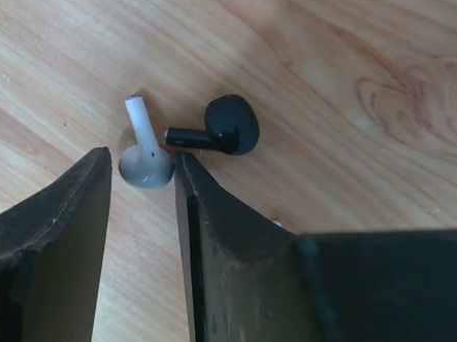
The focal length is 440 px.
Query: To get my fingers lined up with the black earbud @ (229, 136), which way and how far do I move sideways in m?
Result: right 0.026m
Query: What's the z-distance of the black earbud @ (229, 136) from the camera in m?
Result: 0.132m
